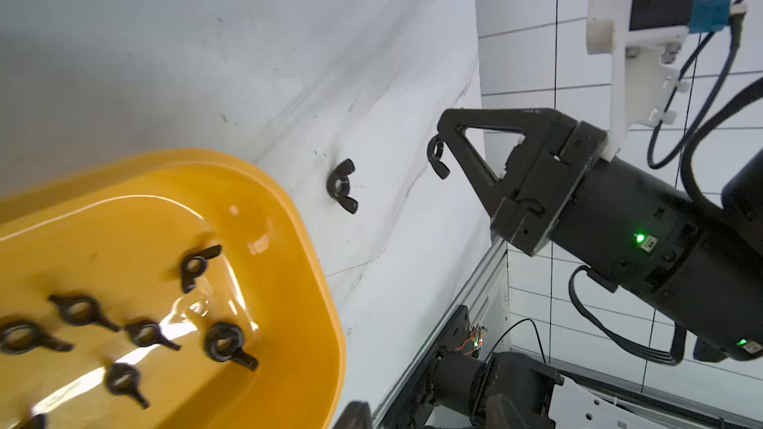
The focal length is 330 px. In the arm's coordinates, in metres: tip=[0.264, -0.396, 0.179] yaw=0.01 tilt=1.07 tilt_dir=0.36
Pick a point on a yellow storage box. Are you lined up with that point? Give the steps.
Yellow storage box: pixel (326, 316)
Going straight down, the gripper lands at: (164, 304)
Error right in the picture ≈ 0.049 m
Error up in the picture ≈ -0.011 m
Picture right, in the arm's axes = (cos(yaw), sin(yaw)) = (cos(0.01), sin(0.01)) = (1.000, 0.010)
Picture up, in the arm's axes = (-sin(yaw), cos(yaw)) = (-0.010, 1.000)
Move = error right × picture right + error up × picture up = 0.049 × (1.000, 0.010) + (-0.011) × (-0.010, 1.000) = (0.049, -0.011) m
Goal = tip + move = (0.264, -0.396) + (0.049, -0.011) = (0.313, -0.407) m
Distance to move = √(0.049² + (-0.011)²) = 0.050 m
Lined up (within 0.02 m)? 0.050 ≥ 0.02, so no
